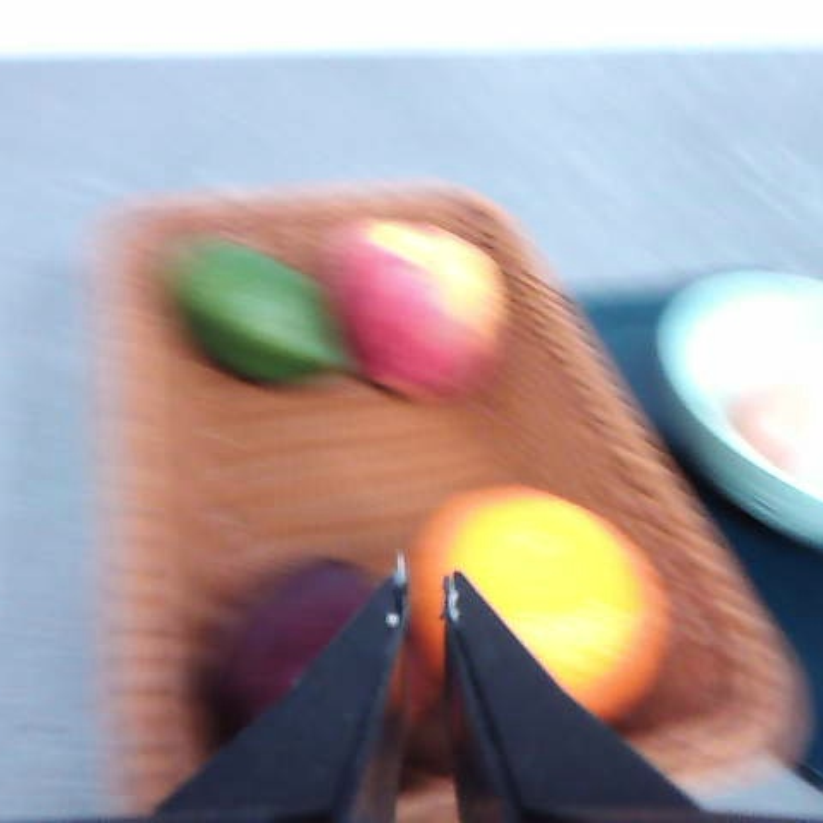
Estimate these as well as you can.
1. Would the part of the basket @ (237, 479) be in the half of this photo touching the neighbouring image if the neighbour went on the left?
yes
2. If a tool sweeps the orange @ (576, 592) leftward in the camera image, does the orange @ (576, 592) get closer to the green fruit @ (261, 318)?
yes
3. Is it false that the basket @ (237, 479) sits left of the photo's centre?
no
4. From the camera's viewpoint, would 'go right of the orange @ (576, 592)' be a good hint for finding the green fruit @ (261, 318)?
no
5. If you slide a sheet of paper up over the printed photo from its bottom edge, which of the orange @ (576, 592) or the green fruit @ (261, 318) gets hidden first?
the orange
